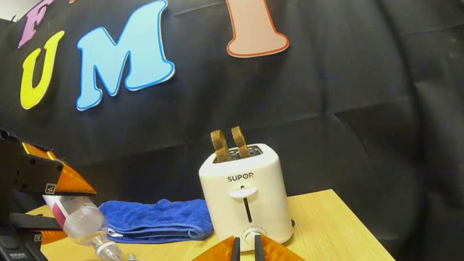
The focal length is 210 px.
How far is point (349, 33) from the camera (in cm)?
43.4
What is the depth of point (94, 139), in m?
0.514
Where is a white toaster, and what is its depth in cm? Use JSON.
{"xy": [241, 181], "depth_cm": 28.0}
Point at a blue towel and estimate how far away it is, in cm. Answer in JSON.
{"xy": [166, 221], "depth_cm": 38.9}
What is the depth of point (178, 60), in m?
0.483
